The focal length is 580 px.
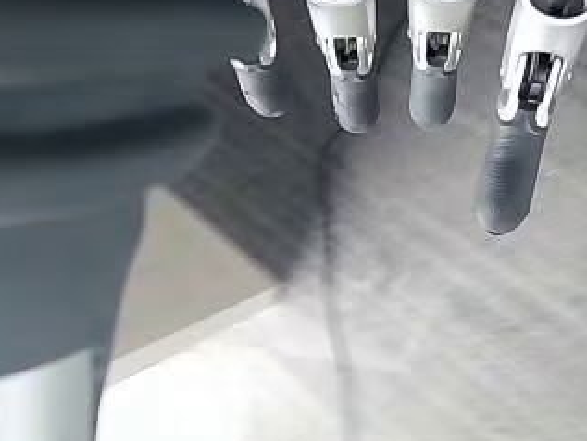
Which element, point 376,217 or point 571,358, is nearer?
point 571,358

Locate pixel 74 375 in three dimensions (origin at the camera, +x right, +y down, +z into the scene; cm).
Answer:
(-2.2, 1.6, 6.5)

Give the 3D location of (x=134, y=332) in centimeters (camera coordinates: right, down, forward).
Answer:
(-20.2, 14.5, 80.9)

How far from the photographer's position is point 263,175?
3.080ft

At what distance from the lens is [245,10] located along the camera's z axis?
66 millimetres

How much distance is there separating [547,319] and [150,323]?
0.517 meters

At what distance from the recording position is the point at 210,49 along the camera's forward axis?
0.207 ft

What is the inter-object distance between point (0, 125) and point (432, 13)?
0.423 feet

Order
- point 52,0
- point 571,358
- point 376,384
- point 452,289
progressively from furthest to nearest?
point 376,384, point 452,289, point 571,358, point 52,0

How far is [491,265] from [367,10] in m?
0.613

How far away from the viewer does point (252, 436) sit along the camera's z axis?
115.3 centimetres

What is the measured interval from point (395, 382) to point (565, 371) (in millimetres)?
268

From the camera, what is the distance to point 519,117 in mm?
147

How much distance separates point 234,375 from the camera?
113.9 cm

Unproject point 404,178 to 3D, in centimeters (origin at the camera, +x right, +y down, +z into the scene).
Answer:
(14.8, -5.5, 76.1)

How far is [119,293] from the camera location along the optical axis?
71 mm

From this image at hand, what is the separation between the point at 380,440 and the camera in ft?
3.031

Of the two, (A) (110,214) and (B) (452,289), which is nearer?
(A) (110,214)

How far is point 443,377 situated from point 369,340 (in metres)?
0.128

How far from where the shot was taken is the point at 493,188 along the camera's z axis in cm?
16.1

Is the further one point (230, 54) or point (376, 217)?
point (376, 217)

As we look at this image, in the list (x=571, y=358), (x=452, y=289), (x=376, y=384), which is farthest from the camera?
(x=376, y=384)
